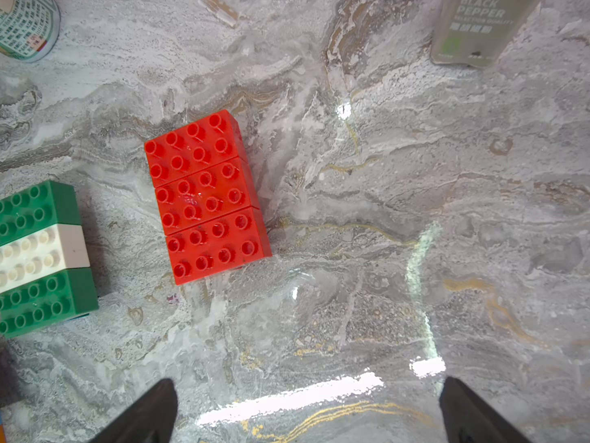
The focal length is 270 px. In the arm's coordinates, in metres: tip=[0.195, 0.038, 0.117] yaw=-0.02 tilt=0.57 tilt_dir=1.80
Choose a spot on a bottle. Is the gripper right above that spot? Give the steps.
Bottle: at (17, 26)
Where the gripper would land: (330, 325)
Gap right in the picture ≈ -0.258 m
Gap up in the picture ≈ 0.223 m
Picture right, in the arm's axes = (cos(yaw), sin(yaw)) = (cos(-0.02), sin(-0.02)) = (1.000, -0.020)
Picture up, in the arm's axes = (-sin(yaw), cos(yaw)) = (0.020, 1.000)
Move = gap right × picture right + gap up × picture up = -0.258 × (1.000, -0.020) + 0.223 × (0.020, 1.000) = (-0.254, 0.228) m
Goal = tip + move = (0.195, 0.038) + (-0.254, 0.228) = (-0.059, 0.266) m
Distance to move = √((-0.254)² + 0.228²) = 0.341 m
Lined up (within 0.02 m)? 0.341 ≥ 0.02, so no
